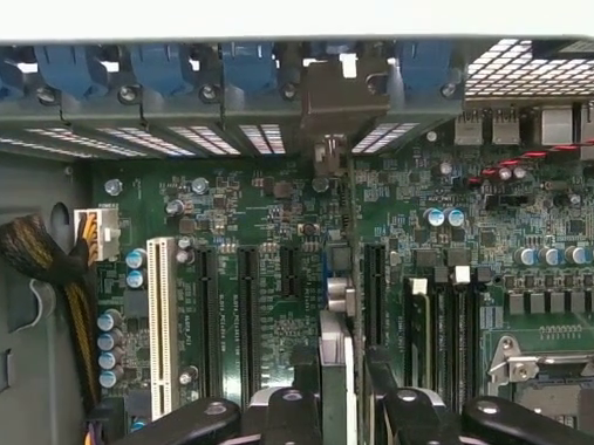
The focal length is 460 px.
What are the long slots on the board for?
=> They hold plug-in expansion cards or memory modules.
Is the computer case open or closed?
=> The case is open, with its insides exposed.
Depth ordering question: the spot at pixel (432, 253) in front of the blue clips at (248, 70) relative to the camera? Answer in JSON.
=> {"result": false}
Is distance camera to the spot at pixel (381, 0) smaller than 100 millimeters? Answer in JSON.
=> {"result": true}
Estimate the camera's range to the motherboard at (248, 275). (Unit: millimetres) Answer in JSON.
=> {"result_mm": 228}
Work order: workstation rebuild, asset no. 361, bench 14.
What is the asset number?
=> Asset no. 361
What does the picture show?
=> A black robot gripper is working over a green circuit board inside an open computer case.
